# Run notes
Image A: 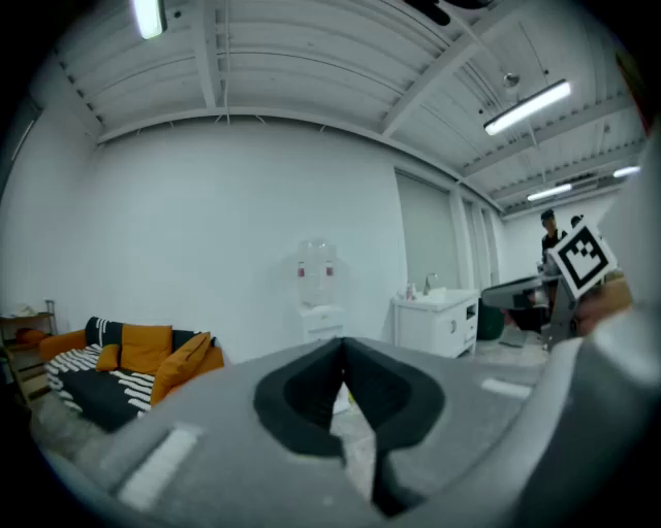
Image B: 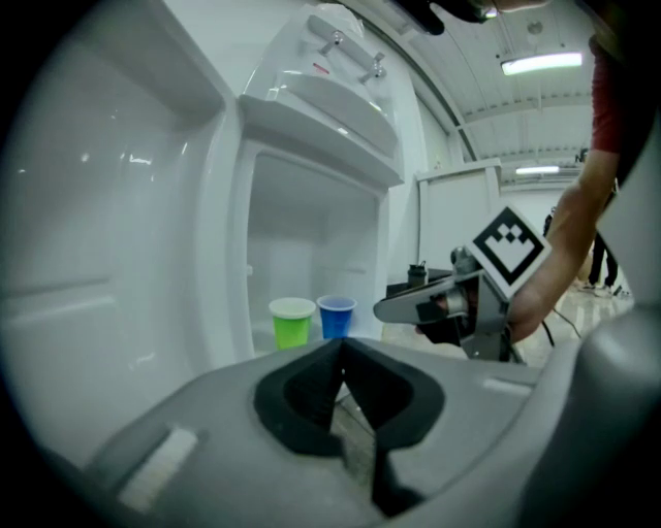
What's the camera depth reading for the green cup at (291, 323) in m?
0.22
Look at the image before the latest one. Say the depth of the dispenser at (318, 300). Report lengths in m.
1.13
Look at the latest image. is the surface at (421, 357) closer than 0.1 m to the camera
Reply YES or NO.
YES.
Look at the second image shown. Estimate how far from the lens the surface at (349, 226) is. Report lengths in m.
0.35
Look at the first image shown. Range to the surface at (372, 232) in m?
1.69
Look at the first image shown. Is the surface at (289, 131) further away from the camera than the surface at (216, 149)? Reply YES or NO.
YES.
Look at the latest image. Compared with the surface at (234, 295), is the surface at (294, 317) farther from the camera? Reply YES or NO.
YES.
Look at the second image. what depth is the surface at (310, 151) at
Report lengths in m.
0.19
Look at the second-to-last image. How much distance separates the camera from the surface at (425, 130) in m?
1.70
